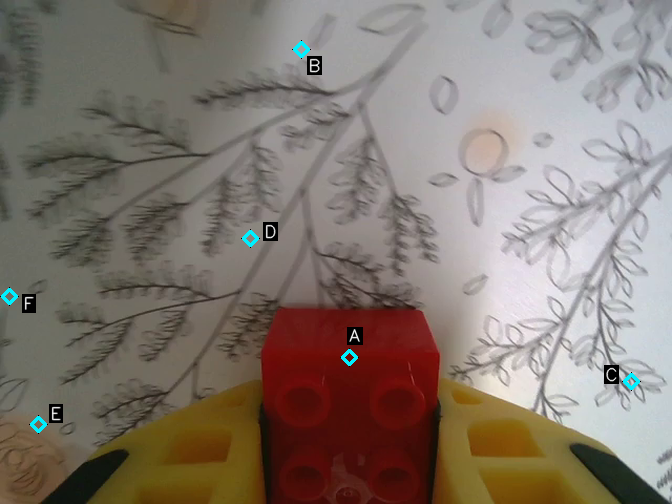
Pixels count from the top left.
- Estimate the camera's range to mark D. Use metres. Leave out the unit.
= 0.088
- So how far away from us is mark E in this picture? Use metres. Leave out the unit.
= 0.102
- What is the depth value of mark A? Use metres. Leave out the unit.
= 0.073
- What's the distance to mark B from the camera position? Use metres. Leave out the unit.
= 0.078
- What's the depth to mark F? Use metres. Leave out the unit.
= 0.094
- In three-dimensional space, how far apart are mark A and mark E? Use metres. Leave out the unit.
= 0.087
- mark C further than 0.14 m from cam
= No.
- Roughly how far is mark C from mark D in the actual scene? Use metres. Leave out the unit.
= 0.092
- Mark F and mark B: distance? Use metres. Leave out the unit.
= 0.086
